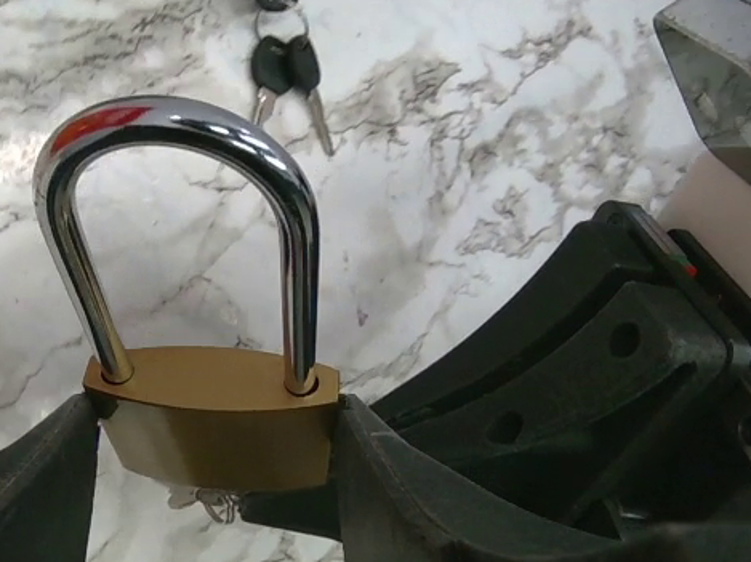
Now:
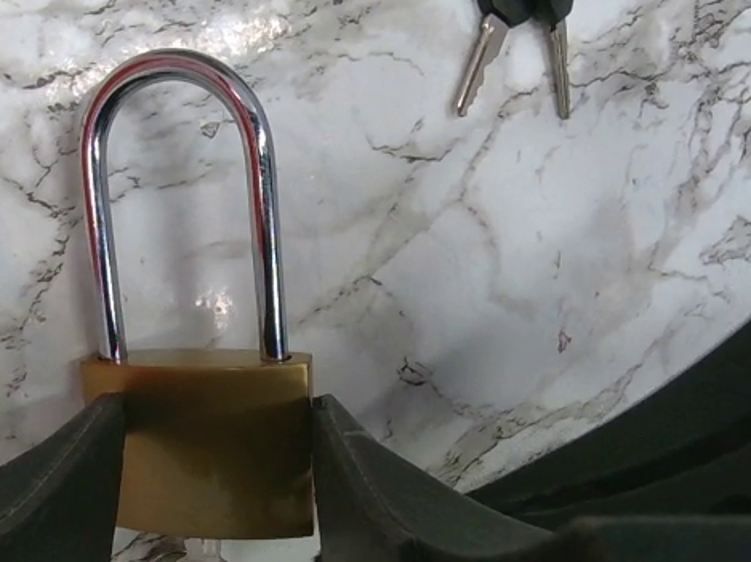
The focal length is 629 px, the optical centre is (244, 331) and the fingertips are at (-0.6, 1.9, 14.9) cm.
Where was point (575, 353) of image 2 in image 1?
[373, 326]
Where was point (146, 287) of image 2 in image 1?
[31, 291]
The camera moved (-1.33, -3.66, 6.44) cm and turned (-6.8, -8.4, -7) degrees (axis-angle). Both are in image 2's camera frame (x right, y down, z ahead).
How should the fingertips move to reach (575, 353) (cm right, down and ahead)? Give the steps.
In image 1: (373, 326)
Lens distortion: small
With the camera's turn undone = (373, 326) rotated by (6.8, 8.4, 7) degrees = (478, 272)
Shift in x = 478 − 575 = -97 px
Pixels from centre = 478 − 244 = 234 px
Depth = (focal length × move right − pixels from centre × move ahead) / shift = (629 × (-1.33) − 234 × 6.44) / (-97) = (-836.57 − 1506.96) / (-97) = -2343.53 / (-97) = 24.2 cm
Right of the camera ≈ 12.9 cm
Down from the camera ≈ 0.9 cm
From the fingertips = (right, down, depth) − fingertips = (12.9, 0.9, 24.2) − (-0.6, 1.9, 14.9) = (13.5, -1.0, 9.3) cm
If I closed now, would that point be between the fingertips? no
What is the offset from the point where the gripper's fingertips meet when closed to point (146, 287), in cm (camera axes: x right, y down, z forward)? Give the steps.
In image 1: (31, 291)
Lens distortion: small
With the camera's turn undone = (31, 291) rotated by (6.8, 8.4, 7) degrees = (138, 198)
Shift in y = 198 − 287 = -89 px
Pixels from centre = 198 − 331 = -133 px
Depth = (focal length × move down − pixels from centre × move ahead) / shift = (629 × (-3.66) − (-133) × 6.44) / (-89) = (-2302.14 − (-856.52)) / (-89) = -1445.62 / (-89) = 16.2 cm
Right of the camera = (x − centre x) × depth / focal length = (146 − 244) × 16.2 / 629 = -2.5 cm
Down from the camera = (y − centre y) × depth / focal length = (287 − 331) × 16.2 / 629 = -1.1 cm
From the fingertips = (right, down, depth) − fingertips = (-2.5, -1.1, 16.2) − (-0.6, 1.9, 14.9) = (-1.9, -3.0, 1.3) cm
If I closed now, would that point be between the fingertips? no
